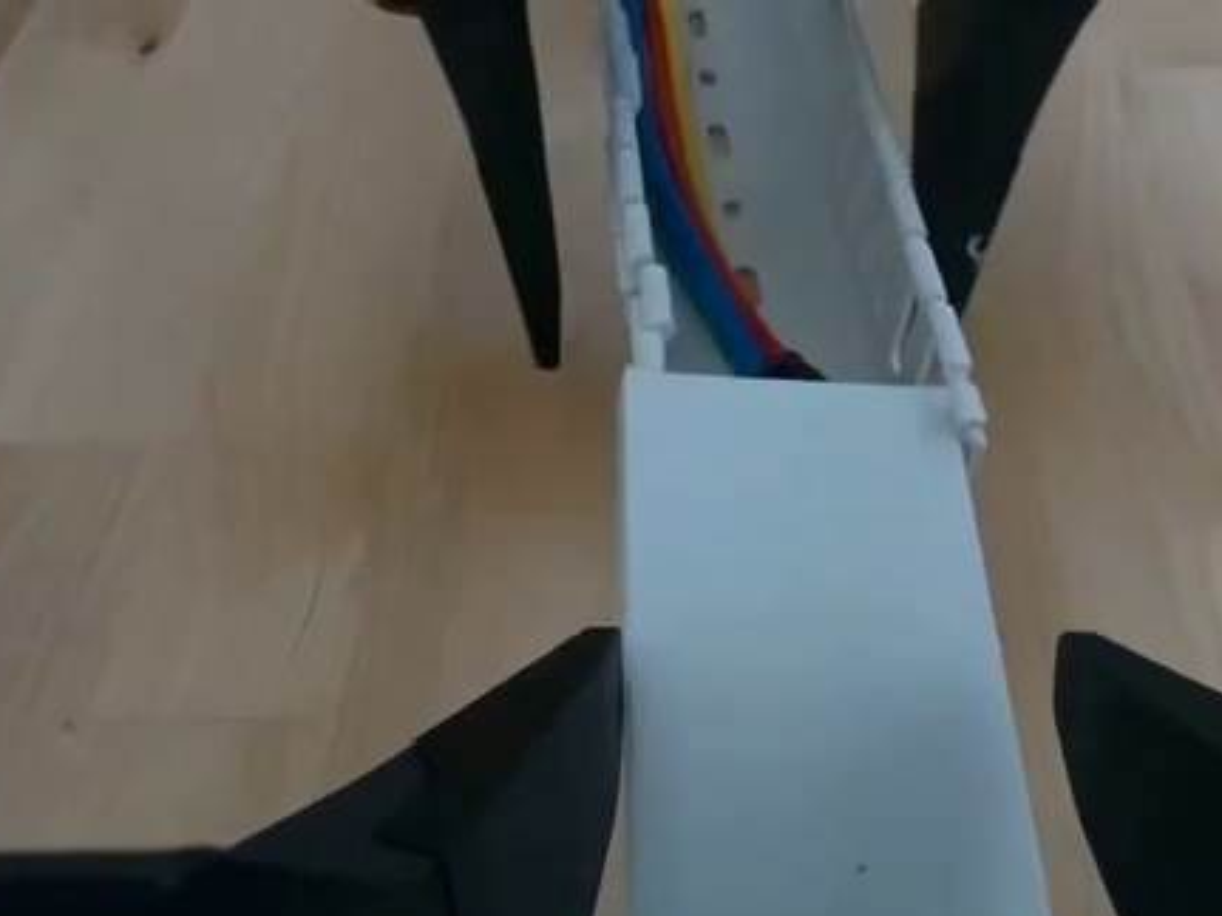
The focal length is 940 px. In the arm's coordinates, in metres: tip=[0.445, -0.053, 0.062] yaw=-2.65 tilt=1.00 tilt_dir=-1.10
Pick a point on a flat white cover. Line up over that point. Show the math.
Flat white cover: at (806, 710)
Spot straight below the gripper: (838, 676)
Error right in the image ~ -0.004 m
Error up in the image ~ -0.006 m
Image right, in the arm's axes = (cos(yaw), sin(yaw)) = (cos(-2.65), sin(-2.65)) = (-0.882, -0.472)
Image up, in the arm's axes = (-sin(yaw), cos(yaw)) = (0.472, -0.882)
Move = error right * image right + error up * image up = -0.004 * (-0.882, -0.472) + (-0.006) * (0.472, -0.882) = (0.001, 0.007) m
Target = tip + move = (0.445, -0.053) + (0.001, 0.007) = (0.446, -0.046) m
Length of the move = sqrt(0.001**2 + 0.007**2) = 0.007 m
Lined up before moving (within 0.02 m)? 0.007 < 0.02, so yes
